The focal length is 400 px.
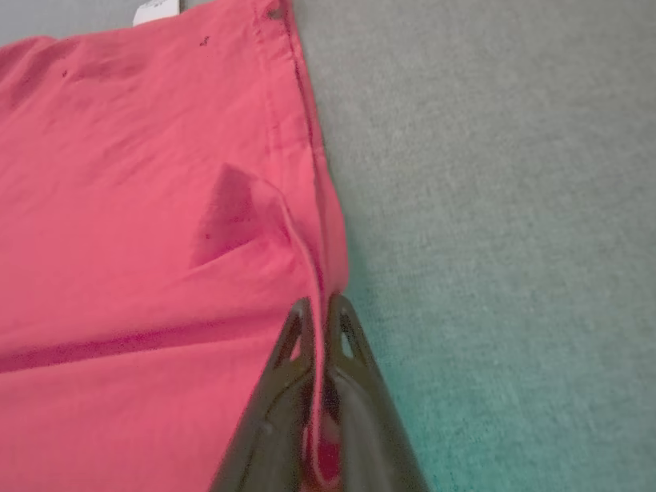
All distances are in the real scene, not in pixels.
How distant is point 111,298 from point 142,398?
0.133ft

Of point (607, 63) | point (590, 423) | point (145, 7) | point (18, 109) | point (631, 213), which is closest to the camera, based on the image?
point (590, 423)

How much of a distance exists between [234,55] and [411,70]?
84 millimetres

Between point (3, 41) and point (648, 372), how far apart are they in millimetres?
387

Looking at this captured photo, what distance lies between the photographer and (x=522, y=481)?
0.115 meters

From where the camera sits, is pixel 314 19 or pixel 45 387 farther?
pixel 314 19

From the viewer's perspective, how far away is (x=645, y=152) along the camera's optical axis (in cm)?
15.0

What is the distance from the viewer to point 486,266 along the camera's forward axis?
140 mm

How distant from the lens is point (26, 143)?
19.0cm

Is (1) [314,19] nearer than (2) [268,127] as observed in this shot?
No

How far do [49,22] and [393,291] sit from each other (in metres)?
0.286

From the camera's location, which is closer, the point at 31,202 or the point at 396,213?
the point at 396,213

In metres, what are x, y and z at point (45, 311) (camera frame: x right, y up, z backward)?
(-0.109, -0.025, -0.145)

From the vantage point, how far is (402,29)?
0.639ft

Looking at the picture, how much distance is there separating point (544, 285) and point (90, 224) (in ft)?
0.579

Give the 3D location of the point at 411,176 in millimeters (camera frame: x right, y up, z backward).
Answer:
(33, 27, -158)

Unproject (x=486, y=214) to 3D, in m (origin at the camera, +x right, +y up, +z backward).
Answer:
(0.058, 0.011, -0.147)

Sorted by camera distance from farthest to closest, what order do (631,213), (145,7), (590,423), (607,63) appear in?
(145,7) → (607,63) → (631,213) → (590,423)

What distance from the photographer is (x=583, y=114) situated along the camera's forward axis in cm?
16.0

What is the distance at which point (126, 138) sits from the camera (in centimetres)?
18.2

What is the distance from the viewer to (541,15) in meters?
0.187

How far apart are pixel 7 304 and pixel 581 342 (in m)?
0.211

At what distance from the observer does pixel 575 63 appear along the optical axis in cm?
17.2
